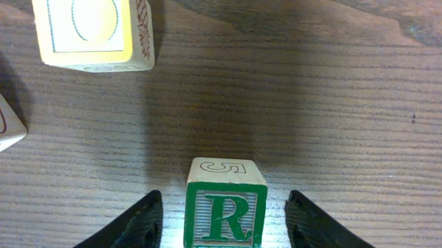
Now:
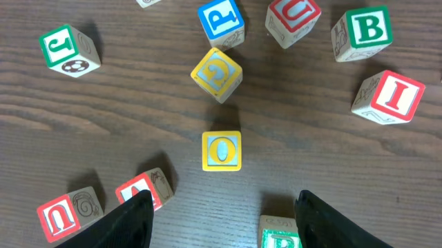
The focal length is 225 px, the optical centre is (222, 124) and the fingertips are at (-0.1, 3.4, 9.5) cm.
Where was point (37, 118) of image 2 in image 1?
out of view
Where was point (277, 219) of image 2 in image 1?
[221, 162]
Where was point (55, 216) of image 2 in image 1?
out of view
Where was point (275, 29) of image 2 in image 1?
out of view
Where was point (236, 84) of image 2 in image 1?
out of view
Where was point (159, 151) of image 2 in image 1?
out of view
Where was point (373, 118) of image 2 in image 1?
out of view
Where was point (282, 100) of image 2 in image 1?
out of view
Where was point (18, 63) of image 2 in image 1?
out of view
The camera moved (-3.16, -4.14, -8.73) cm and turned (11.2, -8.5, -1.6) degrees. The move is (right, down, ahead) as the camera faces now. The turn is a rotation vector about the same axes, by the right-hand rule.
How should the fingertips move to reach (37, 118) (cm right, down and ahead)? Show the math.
In image 1: out of view, so can't triangulate
Estimated depth: about 21.8 cm
Right of the camera: about -18.2 cm
Down from the camera: about -0.6 cm
From the fingertips = (right, down, depth) - fingertips = (-18.2, -0.6, 21.8) - (-0.1, 3.4, 9.5) = (-18.1, -4.0, 12.3) cm
If I closed now, would that point be between the fingertips? no
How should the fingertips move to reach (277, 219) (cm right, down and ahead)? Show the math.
In image 1: (221, 162)
Lens distortion: small
Corrected for the turn = (221, 162) rotated by (-11.2, 8.5, 1.6) degrees = (254, 211)
Parallax in x = 254 - 277 = -23 px
Pixels from centre = 254 - 222 = 32 px
Depth = (focal length * move right - pixels from centre * move ahead) / parallax = (225 * (-3.16) - 32 * (-8.73)) / (-23) = (-711 - (-279.36)) / (-23) = -431.64 / (-23) = 18.8 cm
Right of the camera = (x - centre x) * depth / focal length = (277 - 222) * 18.8 / 225 = 4.6 cm
Down from the camera = (y - centre y) * depth / focal length = (219 - 124) * 18.8 / 225 = 7.9 cm
From the fingertips = (right, down, depth) - fingertips = (4.6, 7.9, 18.8) - (-0.1, 3.4, 9.5) = (4.7, 4.5, 9.3) cm
If I closed now, would that point be between the fingertips? no
